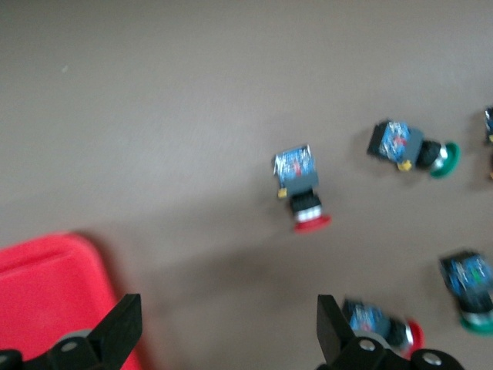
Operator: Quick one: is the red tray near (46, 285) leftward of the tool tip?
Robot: yes
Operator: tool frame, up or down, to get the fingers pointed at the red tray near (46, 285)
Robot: down
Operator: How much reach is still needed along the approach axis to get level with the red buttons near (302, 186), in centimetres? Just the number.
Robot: 12.6
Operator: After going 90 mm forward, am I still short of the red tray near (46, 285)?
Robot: yes
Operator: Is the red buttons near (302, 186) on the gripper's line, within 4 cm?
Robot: no
